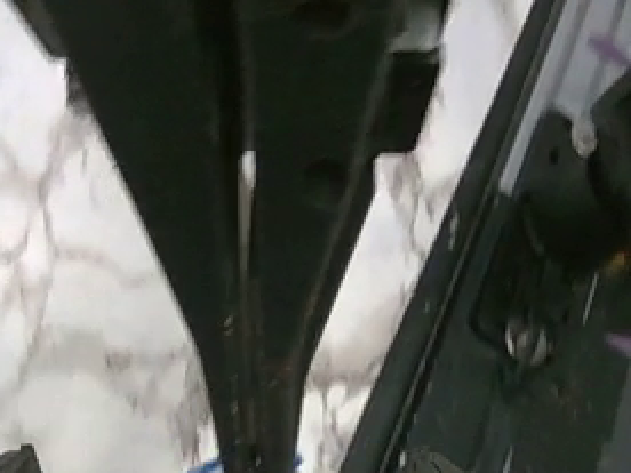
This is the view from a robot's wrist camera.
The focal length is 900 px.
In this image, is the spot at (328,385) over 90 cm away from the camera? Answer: no
